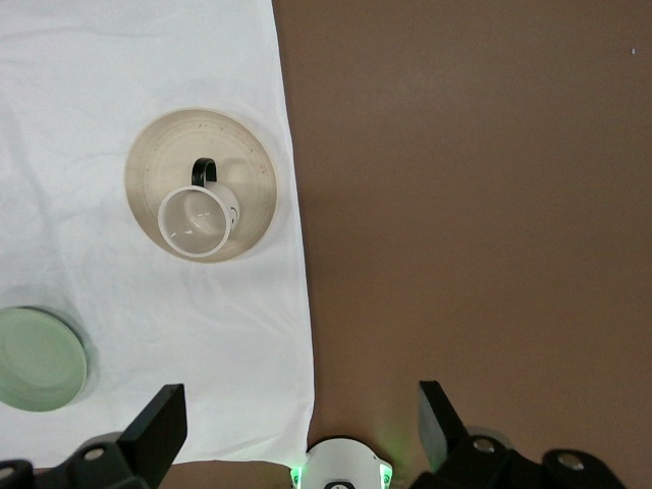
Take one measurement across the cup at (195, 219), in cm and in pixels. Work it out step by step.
Actual span ≈ 11.3 cm
Edge pixels: (172, 246), (225, 186)
Apparent span = √((225 − 172)² + (246 − 186)²) = 80 px
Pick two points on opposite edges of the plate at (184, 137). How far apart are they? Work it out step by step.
Actual span ≈ 22.2 cm
Edge pixels: (125, 185), (276, 185)
Apparent span = 276 − 125 = 151 px
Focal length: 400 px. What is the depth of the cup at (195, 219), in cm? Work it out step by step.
Depth = focal length × actual span ÷ apparent span = 400 × 11.3 ÷ 80 = 56.5 cm
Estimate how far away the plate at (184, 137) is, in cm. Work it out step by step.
Depth = focal length × actual span ÷ apparent span = 400 × 22.2 ÷ 151 = 58.8 cm
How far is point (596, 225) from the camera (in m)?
0.586
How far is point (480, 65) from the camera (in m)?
0.534
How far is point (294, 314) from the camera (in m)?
0.641
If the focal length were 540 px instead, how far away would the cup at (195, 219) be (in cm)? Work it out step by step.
Depth = focal length × actual span ÷ apparent span = 540 × 11.3 ÷ 80 = 76.3 cm
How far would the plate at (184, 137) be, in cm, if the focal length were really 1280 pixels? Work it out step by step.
Depth = focal length × actual span ÷ apparent span = 1280 × 22.2 ÷ 151 = 188.2 cm
